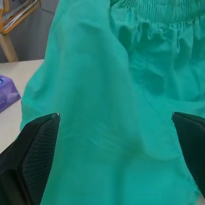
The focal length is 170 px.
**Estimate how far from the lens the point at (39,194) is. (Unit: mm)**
73 mm

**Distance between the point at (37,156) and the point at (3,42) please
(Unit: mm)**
678 mm

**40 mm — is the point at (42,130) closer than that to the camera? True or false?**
false

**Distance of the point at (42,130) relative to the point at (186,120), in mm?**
75 mm

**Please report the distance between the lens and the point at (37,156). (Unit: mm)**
72 mm

